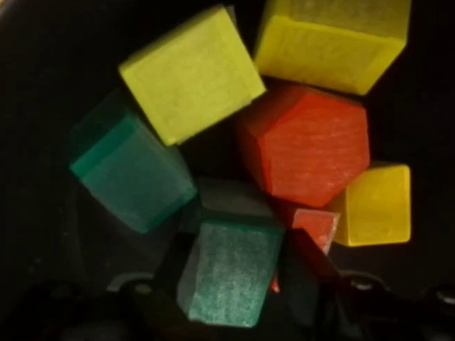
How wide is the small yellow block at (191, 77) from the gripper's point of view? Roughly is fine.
Measured across, the small yellow block at (191, 77) comes to 3 cm.
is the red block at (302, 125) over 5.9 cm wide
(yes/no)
no
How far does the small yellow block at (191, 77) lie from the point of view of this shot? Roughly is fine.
The camera's distance to the small yellow block at (191, 77) comes out to 14 cm.
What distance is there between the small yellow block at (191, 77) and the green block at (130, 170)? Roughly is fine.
The estimated distance from the green block at (130, 170) to the small yellow block at (191, 77) is 3 cm.
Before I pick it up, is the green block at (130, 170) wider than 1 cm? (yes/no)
yes
